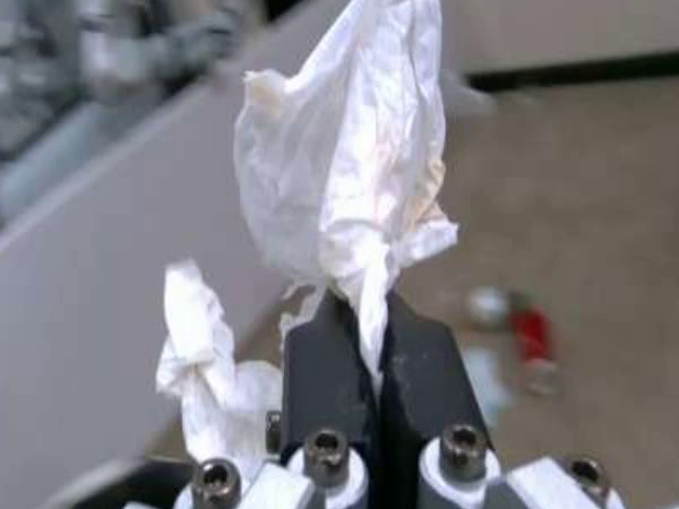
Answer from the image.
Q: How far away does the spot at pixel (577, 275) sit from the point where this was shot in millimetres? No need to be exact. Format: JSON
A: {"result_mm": 1023}
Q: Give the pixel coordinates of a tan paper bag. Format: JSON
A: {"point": null}
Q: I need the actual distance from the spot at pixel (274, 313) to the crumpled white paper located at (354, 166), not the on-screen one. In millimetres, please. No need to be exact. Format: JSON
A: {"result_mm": 1123}
